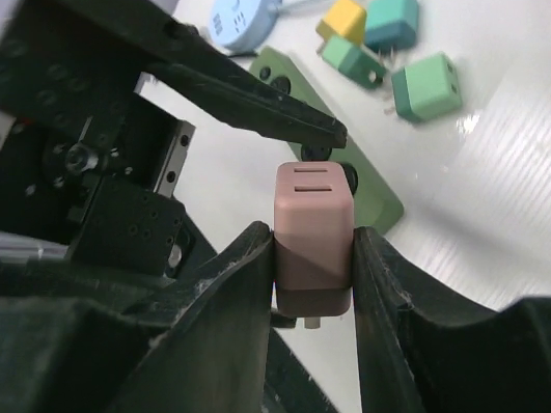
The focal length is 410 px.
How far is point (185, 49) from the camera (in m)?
0.156
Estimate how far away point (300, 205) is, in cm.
12.7
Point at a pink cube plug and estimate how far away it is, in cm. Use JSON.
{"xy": [312, 231], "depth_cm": 12.8}
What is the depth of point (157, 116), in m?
0.195
